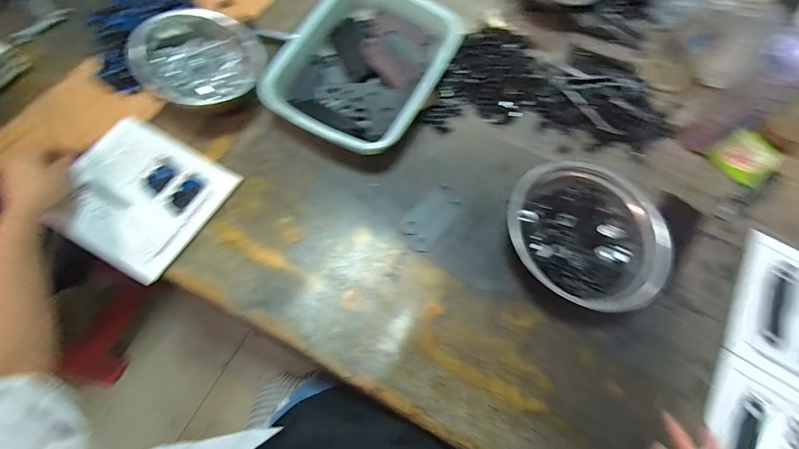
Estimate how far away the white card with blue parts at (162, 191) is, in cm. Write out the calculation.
Edge pixels: (75, 160), (198, 233)
Actual size ≈ 21.6 cm
Size in the image = √((198 − 75)² + (233 − 160)²) = 143 px
Focal length ≈ 350 px
Distance from the camera = focal length × actual size / size in the image = 350 × 21.6 / 143 = 52.9 cm
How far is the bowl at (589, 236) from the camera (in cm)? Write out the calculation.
Edge pixels: (509, 236), (672, 237)
Actual size ≈ 24.3 cm
Size in the image = √((672 − 509)² + (237 − 236)²) = 163 px
Distance from the camera = focal length × actual size / size in the image = 350 × 24.3 / 163 = 52.2 cm
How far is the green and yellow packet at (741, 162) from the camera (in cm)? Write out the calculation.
Edge pixels: (721, 140), (766, 179)
Actual size ≈ 10.9 cm
Size in the image = √((766 − 721)² + (179 − 140)²) = 60 px
Distance from the camera = focal length × actual size / size in the image = 350 × 10.9 / 60 = 63.6 cm
